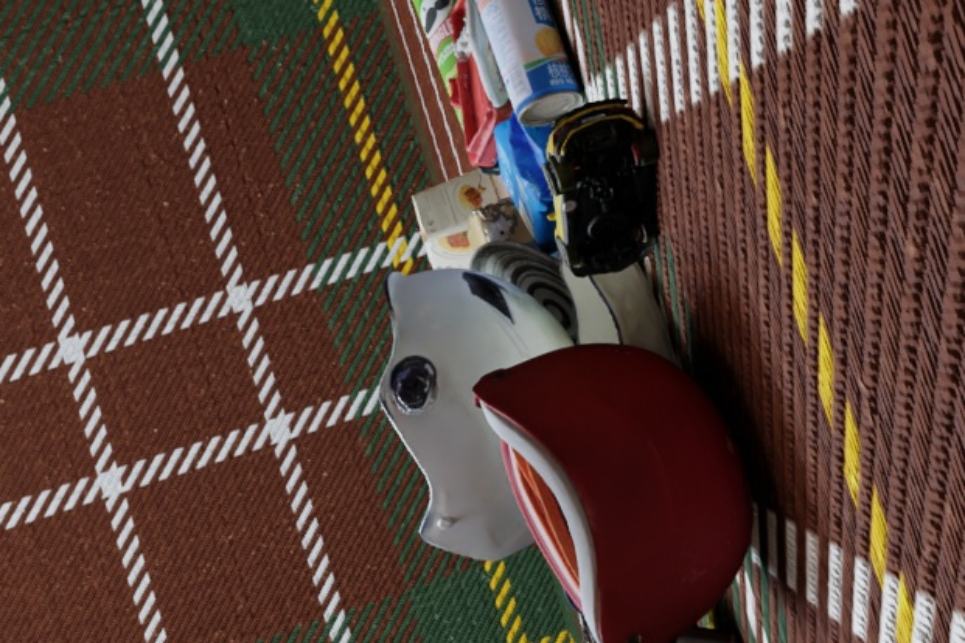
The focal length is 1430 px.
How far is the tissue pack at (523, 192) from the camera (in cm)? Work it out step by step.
Endpoints: (509, 116), (555, 254)
Real span: about 12.5 cm
Span in the image = sqrt((555 - 509)^2 + (254 - 116)^2) = 145 px
Depth = focal length * real span / span in the image = 1430 * 12.5 / 145 = 123.3 cm
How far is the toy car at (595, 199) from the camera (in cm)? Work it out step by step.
Endpoints: (592, 101), (620, 271)
Real span: about 11.3 cm
Span in the image = sqrt((620 - 592)^2 + (271 - 101)^2) = 172 px
Depth = focal length * real span / span in the image = 1430 * 11.3 / 172 = 93.9 cm
